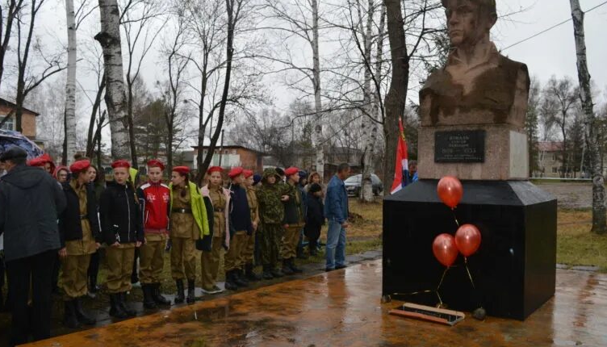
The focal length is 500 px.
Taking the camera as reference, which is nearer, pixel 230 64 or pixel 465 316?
pixel 465 316

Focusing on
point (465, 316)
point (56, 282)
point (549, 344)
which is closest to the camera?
point (549, 344)

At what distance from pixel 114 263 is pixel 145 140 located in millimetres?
40730

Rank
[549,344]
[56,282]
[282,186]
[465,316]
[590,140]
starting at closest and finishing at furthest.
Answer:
1. [549,344]
2. [465,316]
3. [56,282]
4. [282,186]
5. [590,140]

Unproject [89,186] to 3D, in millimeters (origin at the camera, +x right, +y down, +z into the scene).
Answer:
(-2446, 143, 5667)

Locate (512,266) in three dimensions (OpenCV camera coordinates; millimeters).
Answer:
(1988, 888, 4837)

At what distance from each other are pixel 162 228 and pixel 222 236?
39.6 inches

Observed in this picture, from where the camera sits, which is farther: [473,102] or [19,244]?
[473,102]

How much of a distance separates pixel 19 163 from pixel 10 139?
4443mm

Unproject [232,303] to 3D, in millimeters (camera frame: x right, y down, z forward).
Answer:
(-782, 1416, 5485)

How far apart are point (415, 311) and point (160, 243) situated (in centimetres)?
304

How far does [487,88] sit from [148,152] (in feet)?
137

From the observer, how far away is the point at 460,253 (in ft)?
16.7

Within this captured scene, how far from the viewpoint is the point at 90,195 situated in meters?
5.65

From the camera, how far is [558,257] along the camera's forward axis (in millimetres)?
9193

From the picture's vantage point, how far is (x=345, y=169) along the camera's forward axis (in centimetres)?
828

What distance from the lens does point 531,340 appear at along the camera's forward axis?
4.24 meters

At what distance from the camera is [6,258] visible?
440 centimetres

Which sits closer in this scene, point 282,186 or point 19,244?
point 19,244

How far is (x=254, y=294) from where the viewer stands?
590 cm

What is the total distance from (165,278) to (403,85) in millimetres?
7066

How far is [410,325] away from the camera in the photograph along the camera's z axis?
183 inches

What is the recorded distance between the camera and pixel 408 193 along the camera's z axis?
5586 mm
